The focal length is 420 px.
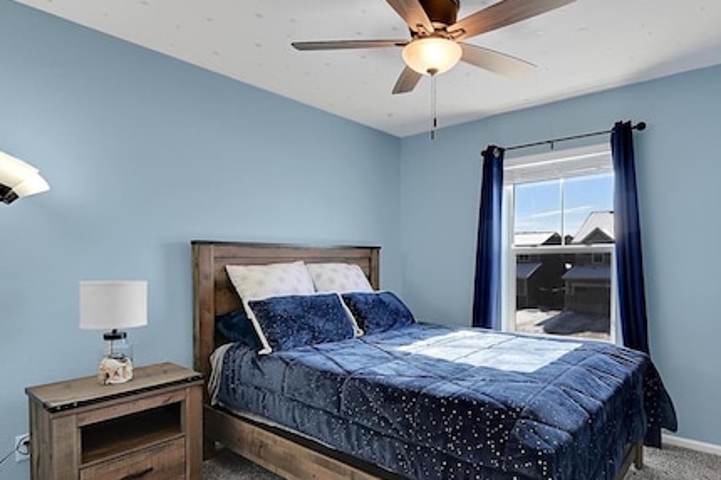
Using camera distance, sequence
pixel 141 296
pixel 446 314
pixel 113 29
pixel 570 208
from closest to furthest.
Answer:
1. pixel 141 296
2. pixel 113 29
3. pixel 570 208
4. pixel 446 314

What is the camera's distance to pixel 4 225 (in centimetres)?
232

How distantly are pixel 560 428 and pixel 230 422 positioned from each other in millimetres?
2030

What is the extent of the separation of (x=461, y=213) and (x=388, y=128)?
1149 millimetres

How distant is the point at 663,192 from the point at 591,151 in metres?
0.63

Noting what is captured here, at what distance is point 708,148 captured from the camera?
259 centimetres

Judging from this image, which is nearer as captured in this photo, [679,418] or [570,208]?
[679,418]

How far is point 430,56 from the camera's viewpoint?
1.97 meters

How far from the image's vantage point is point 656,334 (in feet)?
8.94

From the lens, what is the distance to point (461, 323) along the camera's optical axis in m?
3.91

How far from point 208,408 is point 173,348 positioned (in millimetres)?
457

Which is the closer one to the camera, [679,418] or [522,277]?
[679,418]

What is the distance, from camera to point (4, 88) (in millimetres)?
2387

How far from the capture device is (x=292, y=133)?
361cm

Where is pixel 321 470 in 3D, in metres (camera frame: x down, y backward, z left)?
(1.17, -2.07, 0.18)

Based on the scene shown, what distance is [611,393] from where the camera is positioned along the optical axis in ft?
5.69

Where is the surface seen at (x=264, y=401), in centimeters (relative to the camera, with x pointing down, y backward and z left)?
(93, -240, 52)

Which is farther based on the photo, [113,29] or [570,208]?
[570,208]

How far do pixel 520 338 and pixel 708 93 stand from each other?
82.2 inches

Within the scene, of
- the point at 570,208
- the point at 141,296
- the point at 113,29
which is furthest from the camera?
the point at 570,208

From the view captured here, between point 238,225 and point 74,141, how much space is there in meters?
1.05

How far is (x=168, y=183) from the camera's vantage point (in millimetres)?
2921

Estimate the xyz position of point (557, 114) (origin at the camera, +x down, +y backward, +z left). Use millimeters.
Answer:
(-1026, -3360, -1655)
